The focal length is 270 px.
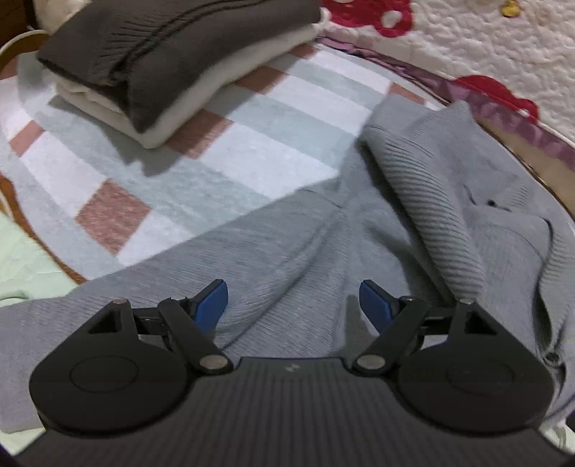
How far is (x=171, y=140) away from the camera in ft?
0.727

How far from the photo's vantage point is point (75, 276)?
144mm

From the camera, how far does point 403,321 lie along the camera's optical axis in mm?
82

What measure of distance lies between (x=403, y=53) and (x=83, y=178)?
55.5cm

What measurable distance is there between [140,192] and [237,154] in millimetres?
93

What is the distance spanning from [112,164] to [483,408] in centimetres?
27.2

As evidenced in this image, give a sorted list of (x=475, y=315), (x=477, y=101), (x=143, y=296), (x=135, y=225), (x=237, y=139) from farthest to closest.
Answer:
1. (x=477, y=101)
2. (x=237, y=139)
3. (x=135, y=225)
4. (x=143, y=296)
5. (x=475, y=315)

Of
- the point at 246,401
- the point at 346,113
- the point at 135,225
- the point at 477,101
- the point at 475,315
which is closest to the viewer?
the point at 246,401

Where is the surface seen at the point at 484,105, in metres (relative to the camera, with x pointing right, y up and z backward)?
(0.396, 0.242, -0.402)

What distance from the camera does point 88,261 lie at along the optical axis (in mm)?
153

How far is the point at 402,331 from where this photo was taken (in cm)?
7.6

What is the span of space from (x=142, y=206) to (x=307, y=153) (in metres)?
0.159

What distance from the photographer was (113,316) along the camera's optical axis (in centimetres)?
8.1

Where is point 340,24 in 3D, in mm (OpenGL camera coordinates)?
(98, 401, -424)

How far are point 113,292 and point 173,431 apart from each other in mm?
136

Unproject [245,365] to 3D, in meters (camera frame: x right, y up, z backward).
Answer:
(-0.012, -0.036, -0.060)

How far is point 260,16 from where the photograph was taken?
22.6 centimetres

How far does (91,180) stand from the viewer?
0.181m

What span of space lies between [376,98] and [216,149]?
24.7 centimetres

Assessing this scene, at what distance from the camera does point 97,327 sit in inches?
2.80

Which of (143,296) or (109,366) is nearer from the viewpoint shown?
(109,366)

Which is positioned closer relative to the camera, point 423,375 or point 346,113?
point 423,375

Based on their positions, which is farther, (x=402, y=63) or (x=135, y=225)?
(x=402, y=63)
